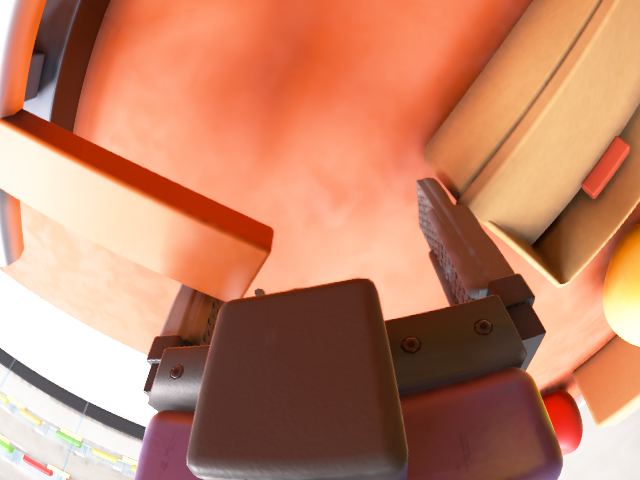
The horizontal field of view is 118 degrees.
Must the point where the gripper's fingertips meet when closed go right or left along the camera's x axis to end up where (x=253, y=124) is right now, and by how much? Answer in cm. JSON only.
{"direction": "left", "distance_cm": 4.2}

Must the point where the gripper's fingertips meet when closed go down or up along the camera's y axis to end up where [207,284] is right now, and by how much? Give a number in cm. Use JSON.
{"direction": "down", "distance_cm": 2.4}

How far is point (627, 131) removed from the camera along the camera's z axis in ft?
0.47

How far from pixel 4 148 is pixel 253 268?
0.10m

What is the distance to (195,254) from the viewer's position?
3.65 inches

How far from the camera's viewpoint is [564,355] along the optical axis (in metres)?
0.34

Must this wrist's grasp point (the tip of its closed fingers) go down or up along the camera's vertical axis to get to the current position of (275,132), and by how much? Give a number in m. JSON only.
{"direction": "up", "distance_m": 0.054}

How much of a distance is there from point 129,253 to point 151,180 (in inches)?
1.06

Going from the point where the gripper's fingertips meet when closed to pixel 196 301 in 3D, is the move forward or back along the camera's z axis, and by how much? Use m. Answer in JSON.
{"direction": "back", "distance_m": 0.048}

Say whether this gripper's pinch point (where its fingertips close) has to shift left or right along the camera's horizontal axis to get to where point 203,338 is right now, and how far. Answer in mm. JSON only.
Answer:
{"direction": "left", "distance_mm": 46}

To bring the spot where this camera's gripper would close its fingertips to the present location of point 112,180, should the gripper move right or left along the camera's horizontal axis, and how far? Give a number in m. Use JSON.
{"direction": "left", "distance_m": 0.065}

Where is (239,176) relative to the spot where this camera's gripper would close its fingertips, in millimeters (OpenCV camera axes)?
(-54, -31, 30)

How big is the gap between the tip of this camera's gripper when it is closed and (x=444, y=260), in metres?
0.06

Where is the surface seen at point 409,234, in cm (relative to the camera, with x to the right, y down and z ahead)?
(6.4, -0.4, 21.4)

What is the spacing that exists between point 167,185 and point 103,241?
1.25 inches

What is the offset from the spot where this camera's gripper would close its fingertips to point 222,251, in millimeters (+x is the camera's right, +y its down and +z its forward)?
(-33, 13, -66)

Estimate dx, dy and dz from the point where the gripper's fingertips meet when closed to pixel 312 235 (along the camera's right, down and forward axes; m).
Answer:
(-0.009, 0.006, 0.056)

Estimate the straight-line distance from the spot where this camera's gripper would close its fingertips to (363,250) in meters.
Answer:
0.07

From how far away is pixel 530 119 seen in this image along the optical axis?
10.1 centimetres

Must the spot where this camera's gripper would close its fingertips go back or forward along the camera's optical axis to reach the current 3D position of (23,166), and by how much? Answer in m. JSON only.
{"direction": "back", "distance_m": 0.089}
